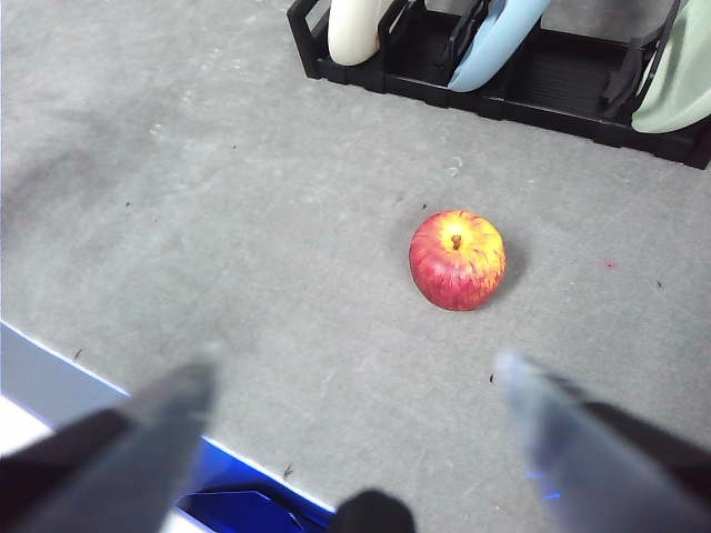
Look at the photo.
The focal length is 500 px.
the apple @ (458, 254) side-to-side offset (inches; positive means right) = 2.7
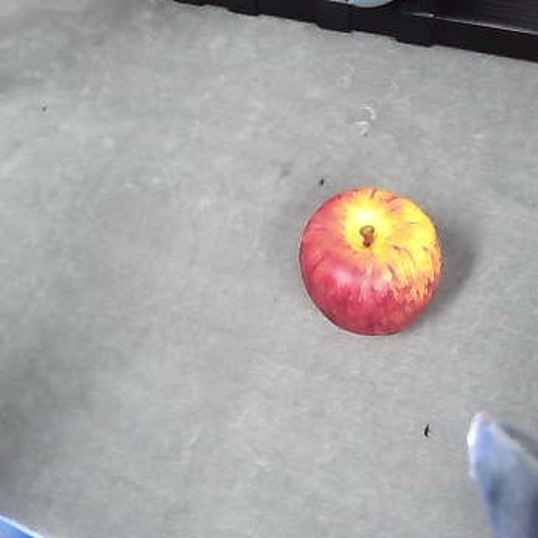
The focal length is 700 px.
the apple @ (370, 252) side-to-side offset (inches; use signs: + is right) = 2.6
